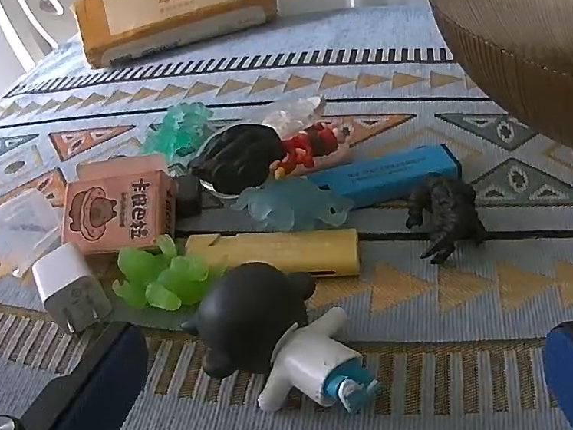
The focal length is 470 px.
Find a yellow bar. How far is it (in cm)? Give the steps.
Position in the image: (288, 253)
Endpoints: (186, 253), (359, 253)
Span in the image = 359 − 186 = 173 px
Actual span ≈ 7.5 cm
Depth = focal length × actual span / span in the image = 470 × 7.5 / 173 = 20.4 cm
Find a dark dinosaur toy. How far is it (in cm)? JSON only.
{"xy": [445, 218], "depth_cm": 19.3}
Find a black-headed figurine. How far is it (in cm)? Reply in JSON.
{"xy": [272, 325], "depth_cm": 15.1}
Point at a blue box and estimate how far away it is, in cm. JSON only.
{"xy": [387, 172], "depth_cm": 23.2}
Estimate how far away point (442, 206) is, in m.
0.20
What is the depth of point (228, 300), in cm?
15.4
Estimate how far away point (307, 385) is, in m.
0.14
